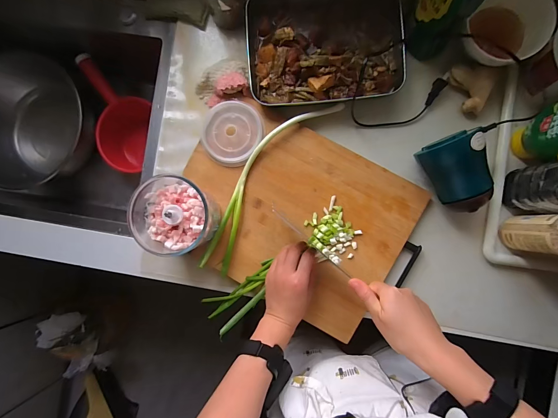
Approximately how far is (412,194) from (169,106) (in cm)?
46.5

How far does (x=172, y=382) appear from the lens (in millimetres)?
1376

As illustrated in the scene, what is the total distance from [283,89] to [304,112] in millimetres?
54

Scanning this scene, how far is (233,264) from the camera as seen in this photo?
1.687 ft

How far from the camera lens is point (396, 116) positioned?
524 millimetres

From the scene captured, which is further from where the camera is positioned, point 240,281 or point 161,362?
point 161,362

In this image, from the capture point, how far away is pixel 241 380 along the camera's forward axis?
35.4 cm

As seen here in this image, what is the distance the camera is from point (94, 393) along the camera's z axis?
1277 millimetres

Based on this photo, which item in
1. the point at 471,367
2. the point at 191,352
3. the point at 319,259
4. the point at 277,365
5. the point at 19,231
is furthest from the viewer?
the point at 191,352

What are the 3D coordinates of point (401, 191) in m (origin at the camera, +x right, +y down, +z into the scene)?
(0.209, -0.029, 0.499)

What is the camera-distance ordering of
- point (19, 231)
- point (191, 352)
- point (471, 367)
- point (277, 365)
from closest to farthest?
point (471, 367) < point (277, 365) < point (19, 231) < point (191, 352)

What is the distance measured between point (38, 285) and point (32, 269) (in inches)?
2.76

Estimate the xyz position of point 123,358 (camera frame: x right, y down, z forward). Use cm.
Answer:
(-73.7, 71.2, 137.2)

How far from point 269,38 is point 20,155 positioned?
28.84 inches

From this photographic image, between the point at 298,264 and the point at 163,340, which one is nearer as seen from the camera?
the point at 298,264

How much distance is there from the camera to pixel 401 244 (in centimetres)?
50.2

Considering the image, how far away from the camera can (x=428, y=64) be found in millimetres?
527

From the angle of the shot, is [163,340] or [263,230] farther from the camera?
[163,340]

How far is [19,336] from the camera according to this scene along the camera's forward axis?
105.2 cm

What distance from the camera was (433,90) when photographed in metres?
0.515

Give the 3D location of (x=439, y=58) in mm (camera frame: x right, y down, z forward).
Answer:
(280, -262, 519)

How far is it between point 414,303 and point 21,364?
1395 mm

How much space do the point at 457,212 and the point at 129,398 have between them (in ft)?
5.299
